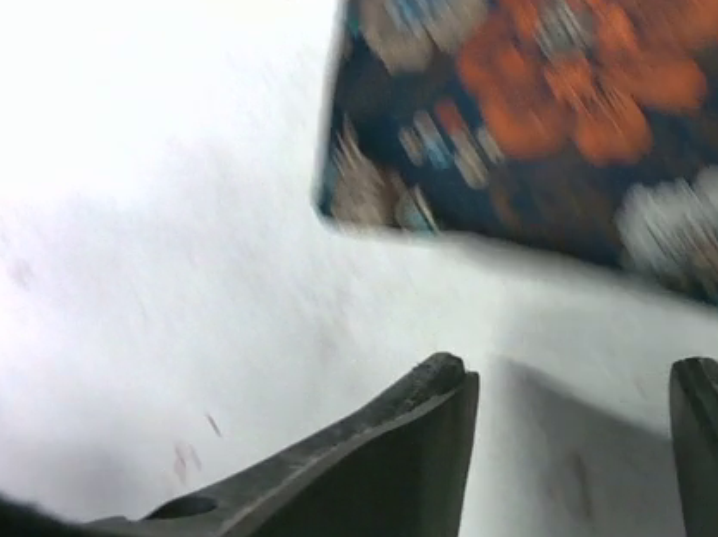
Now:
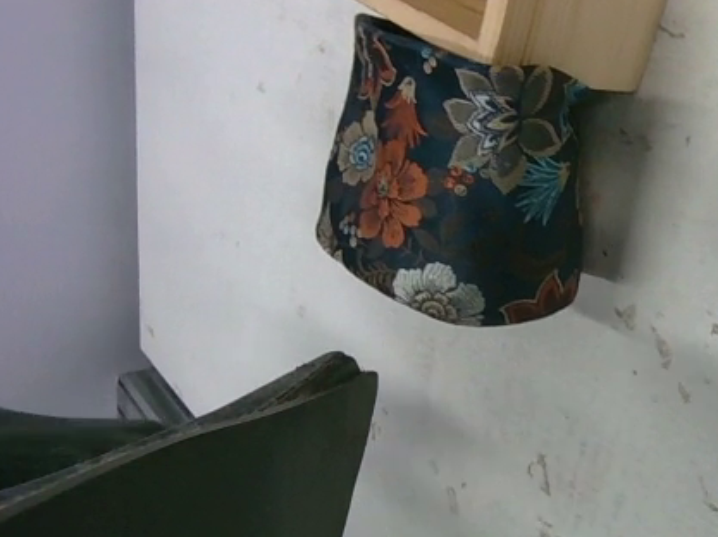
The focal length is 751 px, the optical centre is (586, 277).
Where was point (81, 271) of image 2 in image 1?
out of view
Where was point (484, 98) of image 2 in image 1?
out of view
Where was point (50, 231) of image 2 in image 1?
out of view
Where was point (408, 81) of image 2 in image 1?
out of view
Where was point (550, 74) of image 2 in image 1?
out of view
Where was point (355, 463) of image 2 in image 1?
on the gripper
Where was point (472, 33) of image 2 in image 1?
out of view
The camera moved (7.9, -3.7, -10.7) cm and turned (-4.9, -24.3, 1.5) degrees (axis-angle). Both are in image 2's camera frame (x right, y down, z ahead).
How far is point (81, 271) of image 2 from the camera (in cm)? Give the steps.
In image 1: out of view, so can't triangulate
Depth by eye ≈ 60.1 cm
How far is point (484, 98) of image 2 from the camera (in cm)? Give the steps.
In image 1: out of view, so can't triangulate
Depth by eye ≈ 17.6 cm
